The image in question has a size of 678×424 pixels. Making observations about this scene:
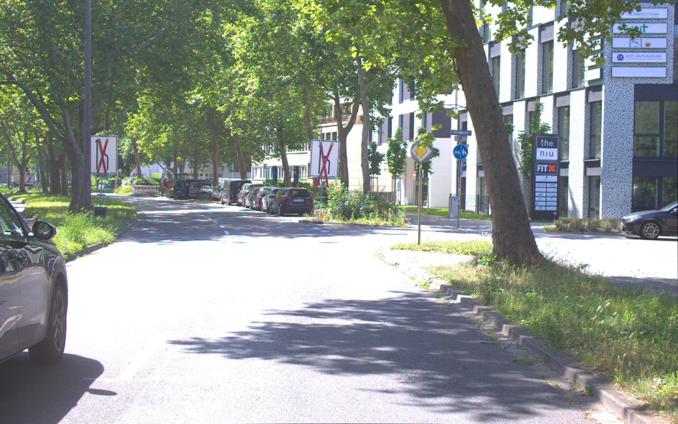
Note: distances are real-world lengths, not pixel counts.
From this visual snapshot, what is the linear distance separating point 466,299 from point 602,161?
4248 cm

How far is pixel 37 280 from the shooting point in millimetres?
9504

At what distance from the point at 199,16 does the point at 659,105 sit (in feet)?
78.2

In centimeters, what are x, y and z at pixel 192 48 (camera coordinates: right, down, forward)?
(-577, -632, 4839)

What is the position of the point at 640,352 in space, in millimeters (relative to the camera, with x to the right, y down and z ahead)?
(2644, 1250, 10537)

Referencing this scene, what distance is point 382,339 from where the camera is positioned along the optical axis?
1257 cm

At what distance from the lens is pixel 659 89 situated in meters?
56.1

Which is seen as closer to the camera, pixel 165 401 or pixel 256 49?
pixel 165 401

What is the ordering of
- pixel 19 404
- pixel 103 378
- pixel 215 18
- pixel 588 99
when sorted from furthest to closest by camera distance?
pixel 588 99 → pixel 215 18 → pixel 103 378 → pixel 19 404

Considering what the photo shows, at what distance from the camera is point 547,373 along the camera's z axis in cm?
1034

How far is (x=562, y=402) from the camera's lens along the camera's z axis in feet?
29.2

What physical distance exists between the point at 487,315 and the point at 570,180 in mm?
48955

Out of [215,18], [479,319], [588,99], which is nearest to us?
[479,319]

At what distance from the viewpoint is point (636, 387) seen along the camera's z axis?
8.81 metres

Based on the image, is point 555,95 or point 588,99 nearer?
point 588,99

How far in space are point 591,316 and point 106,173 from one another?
39.2 meters

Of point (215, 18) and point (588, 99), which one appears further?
point (588, 99)

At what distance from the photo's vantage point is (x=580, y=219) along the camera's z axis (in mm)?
51719

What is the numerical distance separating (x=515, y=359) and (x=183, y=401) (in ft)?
11.9

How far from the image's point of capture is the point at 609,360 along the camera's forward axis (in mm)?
9983

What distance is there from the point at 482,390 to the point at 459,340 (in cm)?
306

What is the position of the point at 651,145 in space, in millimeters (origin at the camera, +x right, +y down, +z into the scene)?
(15492, -3040, 59497)

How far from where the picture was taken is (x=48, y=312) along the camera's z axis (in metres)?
9.86
